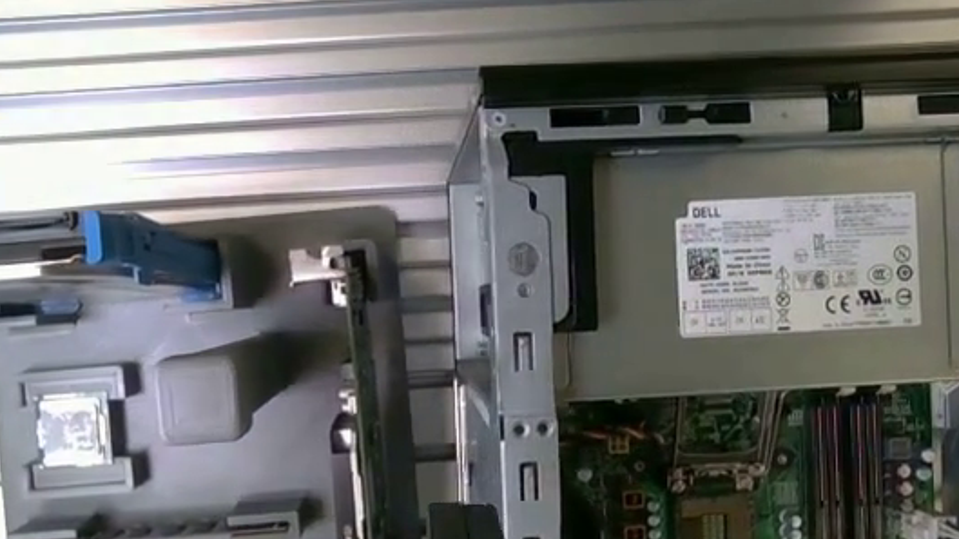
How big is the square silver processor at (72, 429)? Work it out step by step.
True size: about 3.7 cm
Endpoints: (36, 432), (109, 428)
Apparent size = sqrt((109 - 36)^2 + (432 - 428)^2) = 73 px
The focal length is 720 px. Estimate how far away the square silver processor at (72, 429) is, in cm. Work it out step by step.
Distance from the camera = focal length * true size / apparent size = 720 * 3.7 / 73 = 36.5 cm
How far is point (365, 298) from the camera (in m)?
0.340
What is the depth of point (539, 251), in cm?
20.8
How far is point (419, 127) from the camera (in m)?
0.377
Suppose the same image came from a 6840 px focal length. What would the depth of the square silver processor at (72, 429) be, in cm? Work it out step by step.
Distance from the camera = focal length * true size / apparent size = 6840 * 3.7 / 73 = 346.7 cm
